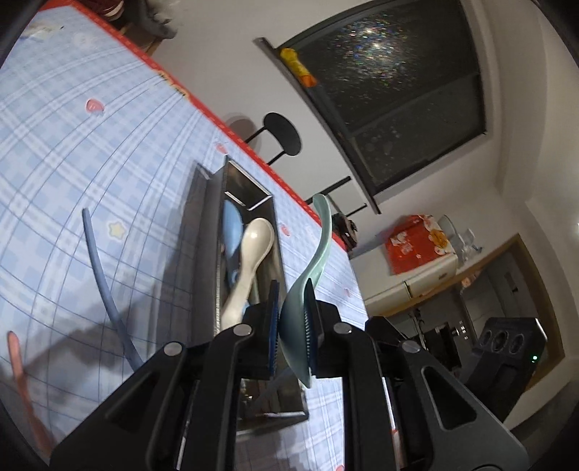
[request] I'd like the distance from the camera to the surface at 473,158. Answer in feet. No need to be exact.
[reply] around 5 feet
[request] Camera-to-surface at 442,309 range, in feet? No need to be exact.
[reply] around 10 feet
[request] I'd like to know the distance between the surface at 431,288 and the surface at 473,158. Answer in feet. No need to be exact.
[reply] around 4 feet
